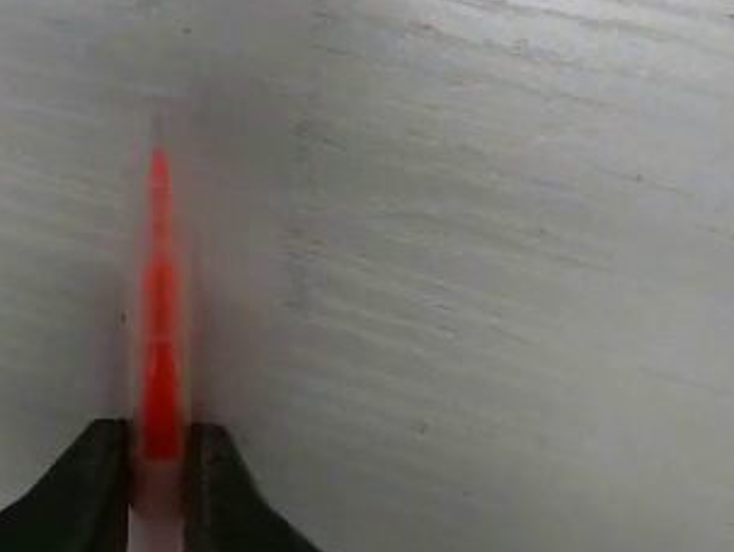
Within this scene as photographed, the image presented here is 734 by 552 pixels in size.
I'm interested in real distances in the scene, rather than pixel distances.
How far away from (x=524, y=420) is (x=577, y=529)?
2.2cm

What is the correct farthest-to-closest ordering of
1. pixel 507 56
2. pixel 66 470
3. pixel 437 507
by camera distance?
pixel 437 507 > pixel 507 56 > pixel 66 470

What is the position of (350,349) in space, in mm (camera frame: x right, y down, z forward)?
(-3, 11, 145)

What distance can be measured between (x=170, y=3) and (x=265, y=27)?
0.013 metres

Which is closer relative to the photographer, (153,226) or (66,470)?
(66,470)

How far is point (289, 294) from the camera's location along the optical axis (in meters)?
0.142

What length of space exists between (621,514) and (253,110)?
0.086 meters

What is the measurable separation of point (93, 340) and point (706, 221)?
0.090 metres

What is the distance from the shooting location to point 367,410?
14.8cm

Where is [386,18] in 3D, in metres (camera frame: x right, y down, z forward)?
(0.002, -0.034, 0.131)

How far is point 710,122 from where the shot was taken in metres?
0.140

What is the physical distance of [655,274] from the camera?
146 millimetres

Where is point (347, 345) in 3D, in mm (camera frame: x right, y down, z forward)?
(-3, 10, 145)

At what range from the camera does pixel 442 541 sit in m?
0.156

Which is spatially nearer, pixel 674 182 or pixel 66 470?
pixel 66 470

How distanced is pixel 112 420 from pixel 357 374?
1.51 inches

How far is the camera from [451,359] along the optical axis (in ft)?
0.482

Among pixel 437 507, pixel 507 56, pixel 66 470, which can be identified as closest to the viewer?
pixel 66 470

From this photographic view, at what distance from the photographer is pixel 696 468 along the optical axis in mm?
156

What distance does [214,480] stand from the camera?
0.366 feet

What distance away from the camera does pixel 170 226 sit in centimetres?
13.7

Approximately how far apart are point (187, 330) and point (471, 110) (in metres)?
0.051
